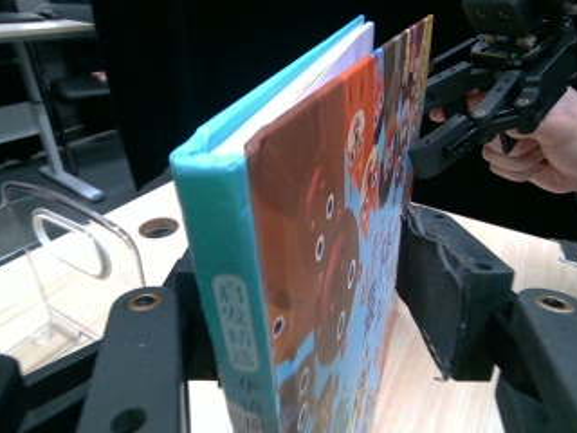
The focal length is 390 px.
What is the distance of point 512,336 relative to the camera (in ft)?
0.226

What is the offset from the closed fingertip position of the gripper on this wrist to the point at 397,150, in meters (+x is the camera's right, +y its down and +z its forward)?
(0.040, -0.037, 0.070)

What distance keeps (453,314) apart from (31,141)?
2.552 metres

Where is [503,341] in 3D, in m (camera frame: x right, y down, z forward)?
(0.040, 0.023, 0.072)

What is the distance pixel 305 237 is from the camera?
6.7 centimetres

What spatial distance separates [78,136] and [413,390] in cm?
258.1

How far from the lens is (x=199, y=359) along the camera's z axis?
7.6cm

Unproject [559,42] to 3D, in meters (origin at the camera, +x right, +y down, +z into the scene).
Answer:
(0.174, -0.111, 0.247)

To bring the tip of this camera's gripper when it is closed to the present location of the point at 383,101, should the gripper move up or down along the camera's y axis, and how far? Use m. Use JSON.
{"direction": "up", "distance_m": 0.045}

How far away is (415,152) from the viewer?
234 millimetres

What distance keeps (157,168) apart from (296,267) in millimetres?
1859

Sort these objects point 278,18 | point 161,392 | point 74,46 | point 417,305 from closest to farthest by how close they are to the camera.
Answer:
point 161,392 → point 417,305 → point 278,18 → point 74,46

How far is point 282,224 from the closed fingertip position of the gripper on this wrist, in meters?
0.057

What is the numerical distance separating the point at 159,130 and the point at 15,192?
151.2 centimetres

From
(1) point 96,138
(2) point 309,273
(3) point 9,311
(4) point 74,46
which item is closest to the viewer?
(2) point 309,273

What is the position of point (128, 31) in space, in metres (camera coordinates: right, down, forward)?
(-0.593, -0.688, 1.440)

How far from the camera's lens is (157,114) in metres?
1.664

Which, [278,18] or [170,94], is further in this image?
[170,94]

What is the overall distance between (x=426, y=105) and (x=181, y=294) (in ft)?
0.881

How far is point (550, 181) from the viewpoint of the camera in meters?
0.322

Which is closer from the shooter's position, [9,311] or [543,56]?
[543,56]

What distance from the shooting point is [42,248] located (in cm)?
30.1

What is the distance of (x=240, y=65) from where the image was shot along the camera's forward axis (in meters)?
1.363

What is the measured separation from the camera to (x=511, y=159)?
0.314 meters

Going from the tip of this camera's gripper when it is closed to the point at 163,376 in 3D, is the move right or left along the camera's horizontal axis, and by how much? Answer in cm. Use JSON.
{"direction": "left", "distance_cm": 2.8}

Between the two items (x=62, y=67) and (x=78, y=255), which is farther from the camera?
(x=62, y=67)
